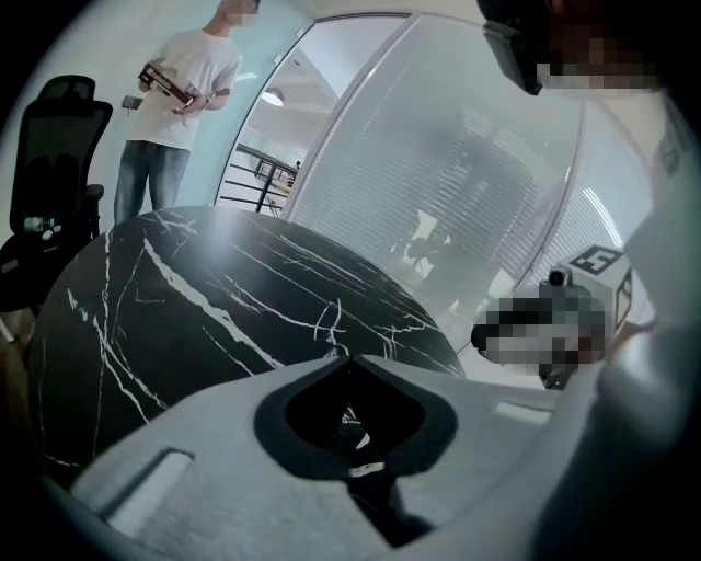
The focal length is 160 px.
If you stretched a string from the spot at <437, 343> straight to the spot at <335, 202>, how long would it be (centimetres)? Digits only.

69.5

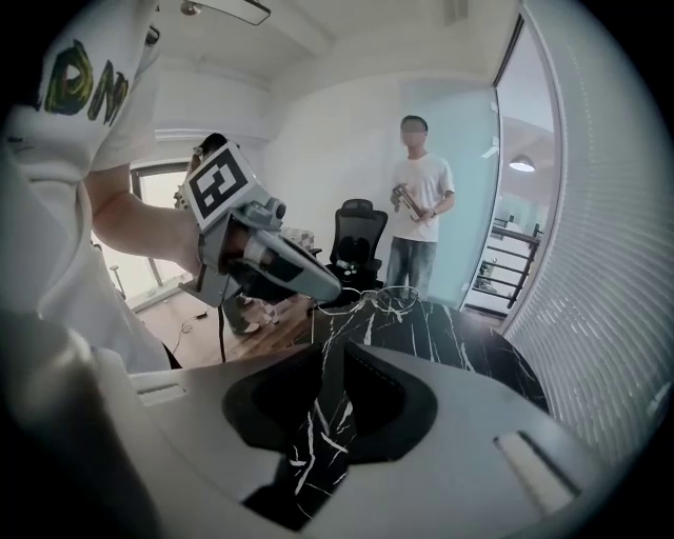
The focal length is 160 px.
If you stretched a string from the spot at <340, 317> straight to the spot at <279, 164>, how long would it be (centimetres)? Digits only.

245.1

